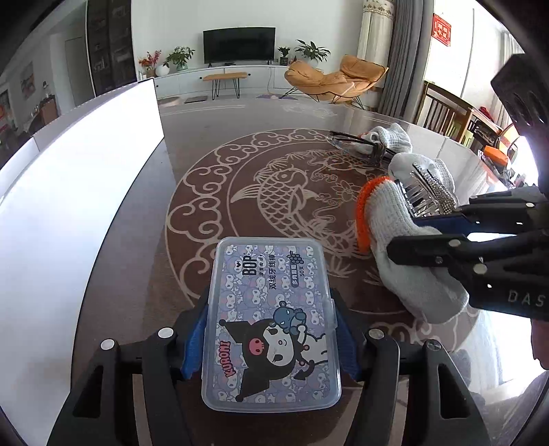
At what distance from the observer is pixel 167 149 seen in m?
0.240

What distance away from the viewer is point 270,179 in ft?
0.653

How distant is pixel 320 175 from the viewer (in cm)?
20.8

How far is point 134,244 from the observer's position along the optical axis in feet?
0.474

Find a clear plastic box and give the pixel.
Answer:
(271,323)

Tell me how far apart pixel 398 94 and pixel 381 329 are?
105.35 inches

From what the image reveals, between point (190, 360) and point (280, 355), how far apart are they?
36 mm

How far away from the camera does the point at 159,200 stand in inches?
6.93

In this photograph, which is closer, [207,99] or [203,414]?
[203,414]

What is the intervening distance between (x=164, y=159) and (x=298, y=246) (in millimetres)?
207

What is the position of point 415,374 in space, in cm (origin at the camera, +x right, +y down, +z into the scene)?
(5.7, 5.3, 5.4)

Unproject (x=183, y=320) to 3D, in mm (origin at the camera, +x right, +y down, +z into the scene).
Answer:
(-37, 36, 82)

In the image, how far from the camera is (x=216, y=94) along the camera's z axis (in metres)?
2.111

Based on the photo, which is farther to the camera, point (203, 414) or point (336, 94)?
point (336, 94)

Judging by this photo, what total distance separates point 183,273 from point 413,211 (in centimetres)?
16.8

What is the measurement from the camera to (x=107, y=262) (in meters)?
0.133

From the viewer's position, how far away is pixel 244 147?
240 mm
